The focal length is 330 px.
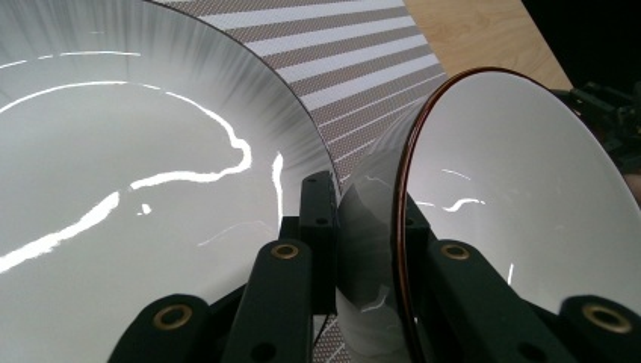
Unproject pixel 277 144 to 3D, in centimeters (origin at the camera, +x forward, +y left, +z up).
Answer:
(17.8, 2.3, 2.0)

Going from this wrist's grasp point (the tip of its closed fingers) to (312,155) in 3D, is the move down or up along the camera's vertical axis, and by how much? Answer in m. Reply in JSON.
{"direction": "up", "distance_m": 0.020}

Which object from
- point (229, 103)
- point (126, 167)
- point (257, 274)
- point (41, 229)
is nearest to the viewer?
point (257, 274)

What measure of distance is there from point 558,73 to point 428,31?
0.324m

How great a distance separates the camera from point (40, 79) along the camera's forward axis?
5.24 inches

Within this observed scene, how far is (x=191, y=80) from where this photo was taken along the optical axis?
167mm

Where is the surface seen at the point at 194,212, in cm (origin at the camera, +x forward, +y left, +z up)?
(15.3, 5.9, -1.5)

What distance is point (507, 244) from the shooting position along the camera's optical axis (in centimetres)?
16.7

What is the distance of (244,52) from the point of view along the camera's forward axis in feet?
0.544

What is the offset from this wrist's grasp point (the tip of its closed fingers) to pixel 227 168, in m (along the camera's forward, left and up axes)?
(0.054, 0.057, 0.013)

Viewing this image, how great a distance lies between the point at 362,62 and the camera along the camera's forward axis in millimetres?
263

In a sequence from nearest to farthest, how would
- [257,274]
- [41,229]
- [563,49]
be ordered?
[257,274], [41,229], [563,49]

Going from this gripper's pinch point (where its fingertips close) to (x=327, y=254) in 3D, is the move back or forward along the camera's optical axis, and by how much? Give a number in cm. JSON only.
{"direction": "back", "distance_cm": 3.1}

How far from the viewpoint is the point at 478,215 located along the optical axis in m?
0.169

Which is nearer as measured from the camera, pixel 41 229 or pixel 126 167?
pixel 41 229

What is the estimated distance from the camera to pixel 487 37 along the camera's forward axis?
0.415 metres

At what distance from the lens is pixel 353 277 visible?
0.083 meters

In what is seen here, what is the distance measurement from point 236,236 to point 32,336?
0.080 metres

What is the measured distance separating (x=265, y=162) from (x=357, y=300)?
0.109 m

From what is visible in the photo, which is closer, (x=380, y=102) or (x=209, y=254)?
(x=209, y=254)

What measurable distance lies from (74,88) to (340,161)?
14.5 centimetres

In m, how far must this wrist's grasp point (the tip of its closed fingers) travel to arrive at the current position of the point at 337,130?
0.119

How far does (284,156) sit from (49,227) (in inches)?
4.16

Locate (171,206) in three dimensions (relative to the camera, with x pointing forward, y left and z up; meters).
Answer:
(0.150, 0.068, -0.012)

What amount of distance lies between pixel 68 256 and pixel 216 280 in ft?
0.190

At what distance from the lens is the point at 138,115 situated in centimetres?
15.3

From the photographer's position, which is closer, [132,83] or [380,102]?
[132,83]
